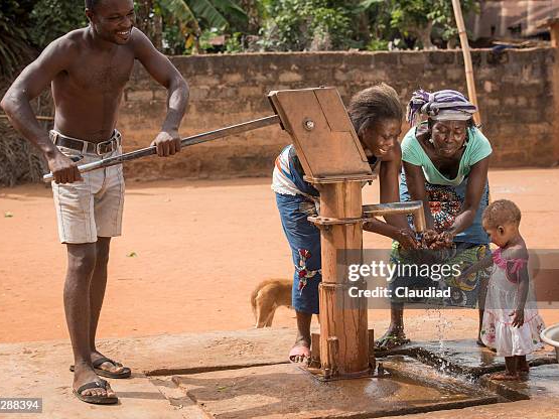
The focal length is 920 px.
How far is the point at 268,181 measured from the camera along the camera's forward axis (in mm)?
13867

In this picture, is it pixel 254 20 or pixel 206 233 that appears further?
pixel 254 20

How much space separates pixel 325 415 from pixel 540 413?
2.55 feet

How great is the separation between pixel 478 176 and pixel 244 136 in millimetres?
10070

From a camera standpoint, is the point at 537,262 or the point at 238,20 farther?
the point at 238,20

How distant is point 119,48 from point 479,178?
1.80 meters

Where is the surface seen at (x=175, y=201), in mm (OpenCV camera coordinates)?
(-1353, -98, 11955)

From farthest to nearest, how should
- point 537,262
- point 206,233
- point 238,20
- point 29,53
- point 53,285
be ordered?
point 238,20, point 29,53, point 206,233, point 53,285, point 537,262

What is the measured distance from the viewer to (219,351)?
4372mm

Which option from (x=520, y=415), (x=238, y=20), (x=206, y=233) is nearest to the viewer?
(x=520, y=415)

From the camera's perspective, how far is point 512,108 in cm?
1495

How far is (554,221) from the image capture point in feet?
30.7

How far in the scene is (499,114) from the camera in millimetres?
14900

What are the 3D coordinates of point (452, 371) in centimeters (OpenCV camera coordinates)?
(76, 71, 403)

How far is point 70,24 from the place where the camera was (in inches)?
587

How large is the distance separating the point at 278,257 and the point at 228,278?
2.74ft

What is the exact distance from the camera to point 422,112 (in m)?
4.44

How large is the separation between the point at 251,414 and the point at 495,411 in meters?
0.90

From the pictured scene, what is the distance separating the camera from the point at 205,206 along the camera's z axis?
448 inches

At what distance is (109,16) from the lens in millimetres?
3624

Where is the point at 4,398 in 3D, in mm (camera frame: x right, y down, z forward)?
(-1071, 736, 3574)

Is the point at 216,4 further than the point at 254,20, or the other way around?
the point at 254,20

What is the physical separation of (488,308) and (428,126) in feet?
3.20
